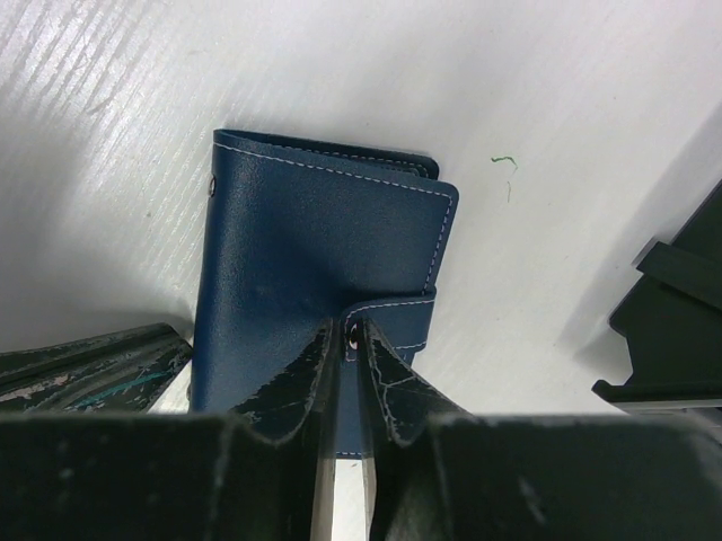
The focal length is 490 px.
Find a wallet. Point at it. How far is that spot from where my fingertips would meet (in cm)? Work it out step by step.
Where the fingertips would meet: pixel (346, 327), depth ≈ 15.0 cm
Wallet: pixel (332, 213), depth ≈ 14.8 cm
Forward = object depth - fingertip depth = 14.8 - 15.0 = -0.2 cm
Right of the fingertips ≈ -0.4 cm
Down from the fingertips ≈ -3.5 cm
Distance = √(forward² + right² + down²) = √((-0.2)² + (-0.4)² + (-3.5)²) = 3.5 cm
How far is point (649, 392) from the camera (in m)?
0.173
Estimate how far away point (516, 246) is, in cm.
18.6
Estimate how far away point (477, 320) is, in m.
0.194
